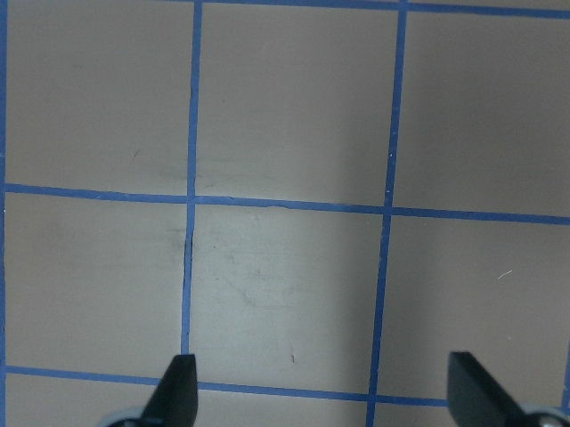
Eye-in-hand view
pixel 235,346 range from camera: 52.0 cm
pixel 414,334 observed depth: 51.0 cm
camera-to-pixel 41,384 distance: 53.3 cm
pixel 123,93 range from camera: 49.7 cm
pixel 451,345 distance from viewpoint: 51.0 cm
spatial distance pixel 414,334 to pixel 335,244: 14.9 cm
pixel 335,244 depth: 50.4 cm
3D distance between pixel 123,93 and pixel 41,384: 39.0 cm
